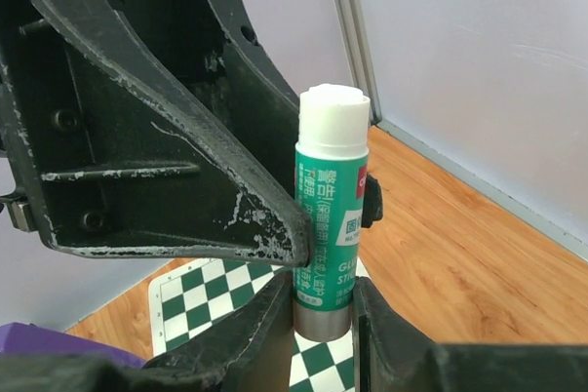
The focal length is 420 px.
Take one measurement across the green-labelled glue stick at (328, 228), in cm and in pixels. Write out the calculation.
Real span ~ 7.5 cm
Edge pixels: (325, 342), (334, 85)
Span in the image = sqrt((334 - 325)**2 + (342 - 85)**2) = 257 px
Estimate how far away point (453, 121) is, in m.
0.669
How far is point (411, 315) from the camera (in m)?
0.560
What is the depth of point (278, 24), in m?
0.656
